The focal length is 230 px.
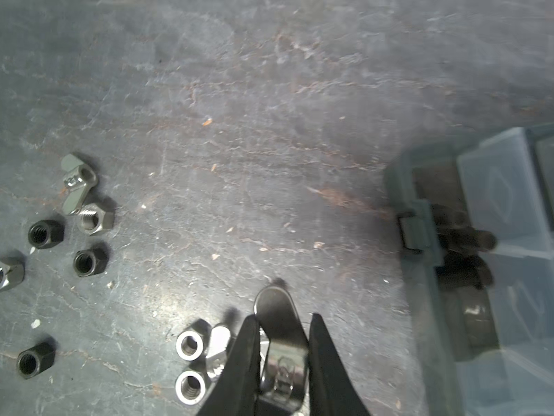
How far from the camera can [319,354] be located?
73 millimetres

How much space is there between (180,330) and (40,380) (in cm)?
12.7

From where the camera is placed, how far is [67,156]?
0.707 ft

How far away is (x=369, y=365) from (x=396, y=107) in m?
0.202

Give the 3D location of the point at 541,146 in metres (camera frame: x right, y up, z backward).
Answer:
(0.213, 0.046, -0.178)

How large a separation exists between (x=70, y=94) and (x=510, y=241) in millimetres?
377

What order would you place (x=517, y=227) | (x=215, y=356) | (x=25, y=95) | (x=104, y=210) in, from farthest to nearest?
(x=25, y=95) > (x=104, y=210) > (x=215, y=356) > (x=517, y=227)

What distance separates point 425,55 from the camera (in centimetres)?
19.8

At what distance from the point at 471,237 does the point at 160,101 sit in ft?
0.883

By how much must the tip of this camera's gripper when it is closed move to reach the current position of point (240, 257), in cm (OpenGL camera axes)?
(-3.3, 0.8, -10.6)

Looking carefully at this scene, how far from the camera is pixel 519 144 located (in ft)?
0.427

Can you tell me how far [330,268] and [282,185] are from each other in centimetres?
7.7

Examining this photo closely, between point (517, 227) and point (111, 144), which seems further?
point (111, 144)

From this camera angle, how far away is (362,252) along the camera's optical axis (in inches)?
7.59

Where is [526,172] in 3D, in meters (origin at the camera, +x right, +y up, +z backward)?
(0.145, 0.020, -0.130)

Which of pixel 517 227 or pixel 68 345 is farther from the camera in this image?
pixel 68 345

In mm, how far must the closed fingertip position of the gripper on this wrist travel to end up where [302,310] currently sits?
105

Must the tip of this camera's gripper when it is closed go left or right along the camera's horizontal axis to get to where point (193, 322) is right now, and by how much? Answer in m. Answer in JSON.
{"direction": "left", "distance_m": 0.072}

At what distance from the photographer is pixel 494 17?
0.194m

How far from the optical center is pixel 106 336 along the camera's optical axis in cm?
20.7

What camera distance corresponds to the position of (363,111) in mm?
199

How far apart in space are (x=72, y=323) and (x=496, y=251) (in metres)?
0.342

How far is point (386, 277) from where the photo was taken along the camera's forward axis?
0.190 m

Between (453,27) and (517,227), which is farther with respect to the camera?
(453,27)

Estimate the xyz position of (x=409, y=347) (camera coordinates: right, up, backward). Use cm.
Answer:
(10.6, -10.4, -18.5)

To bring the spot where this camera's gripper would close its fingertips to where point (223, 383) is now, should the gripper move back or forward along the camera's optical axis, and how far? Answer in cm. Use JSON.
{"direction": "back", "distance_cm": 3.2}

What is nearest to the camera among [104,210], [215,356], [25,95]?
[215,356]
